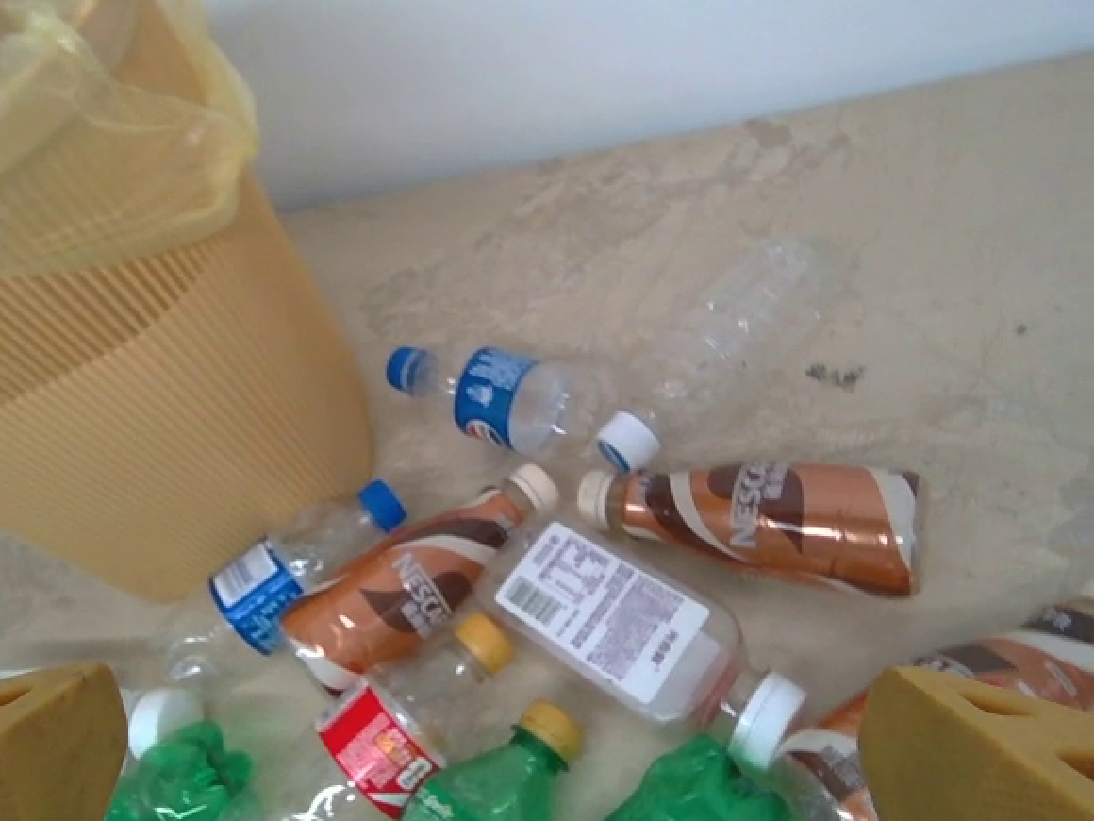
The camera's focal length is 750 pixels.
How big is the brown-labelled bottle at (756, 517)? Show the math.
Real size ~ 16.1 cm
Edge pixels: (578, 498), (917, 536)
Size in the image = sqrt((917 - 578)**2 + (536 - 498)**2) = 341 px
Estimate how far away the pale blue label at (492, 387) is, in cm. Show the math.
Real size ~ 5.3 cm
Edge pixels: (478, 437), (503, 351)
Size in the image = sqrt((503 - 478)**2 + (437 - 351)**2) = 90 px
Distance = focal length * real size / size in the image = 750 * 5.3 / 90 = 44.2 cm
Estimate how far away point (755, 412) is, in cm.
43.5
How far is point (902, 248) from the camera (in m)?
0.47
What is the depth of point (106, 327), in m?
0.31
